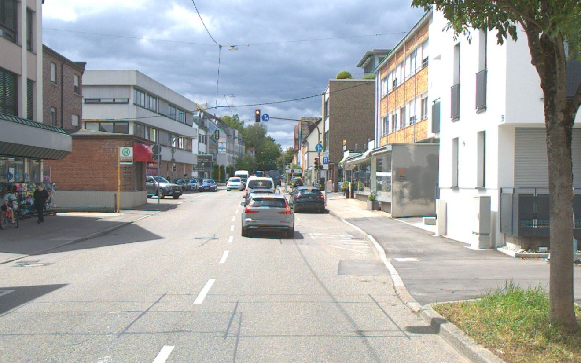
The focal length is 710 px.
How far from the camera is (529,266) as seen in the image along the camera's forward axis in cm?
1559

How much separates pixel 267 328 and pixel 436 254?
10.9 metres

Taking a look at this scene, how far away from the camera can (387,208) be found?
37694 mm

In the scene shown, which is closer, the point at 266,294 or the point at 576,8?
the point at 576,8

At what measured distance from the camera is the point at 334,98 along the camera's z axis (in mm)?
72223

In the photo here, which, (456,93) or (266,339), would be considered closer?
(266,339)

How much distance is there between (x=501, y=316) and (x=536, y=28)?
318cm

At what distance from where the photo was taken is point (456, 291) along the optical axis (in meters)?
11.4

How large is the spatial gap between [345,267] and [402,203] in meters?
18.8

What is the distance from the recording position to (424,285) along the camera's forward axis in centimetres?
1214

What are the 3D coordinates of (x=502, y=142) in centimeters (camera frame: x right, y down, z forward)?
(570, -100, 1915)

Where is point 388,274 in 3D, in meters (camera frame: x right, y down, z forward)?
(1.99, 1.79, 14.27)

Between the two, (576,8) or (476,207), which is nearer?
(576,8)

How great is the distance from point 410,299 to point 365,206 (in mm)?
34109

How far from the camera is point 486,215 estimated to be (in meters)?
19.2

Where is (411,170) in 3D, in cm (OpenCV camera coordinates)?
(582, -52, 3422)

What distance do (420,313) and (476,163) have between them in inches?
492

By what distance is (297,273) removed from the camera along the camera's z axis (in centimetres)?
1452

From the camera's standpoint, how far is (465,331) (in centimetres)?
764

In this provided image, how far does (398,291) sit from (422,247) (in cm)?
884

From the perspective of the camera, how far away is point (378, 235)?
2532 centimetres

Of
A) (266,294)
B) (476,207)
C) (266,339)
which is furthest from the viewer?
(476,207)

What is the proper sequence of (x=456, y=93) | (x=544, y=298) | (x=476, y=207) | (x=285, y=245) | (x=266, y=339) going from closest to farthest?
(x=266, y=339) < (x=544, y=298) < (x=476, y=207) < (x=285, y=245) < (x=456, y=93)
